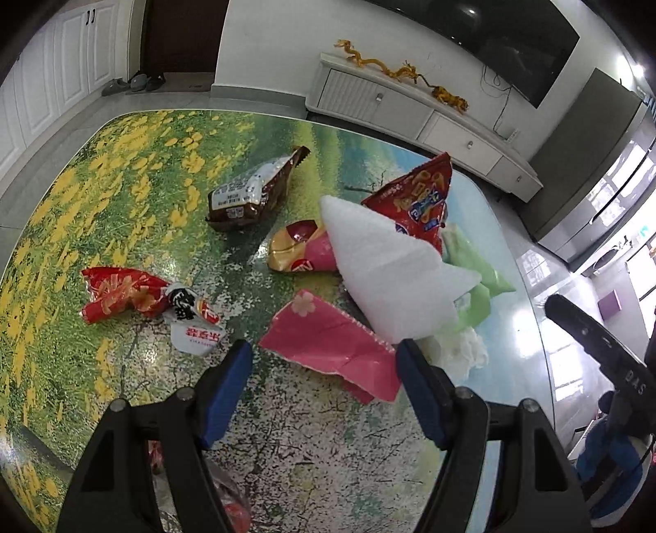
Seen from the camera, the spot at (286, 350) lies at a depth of 11.9cm.
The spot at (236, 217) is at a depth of 15.0cm.
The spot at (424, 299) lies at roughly 12.0cm from the camera.
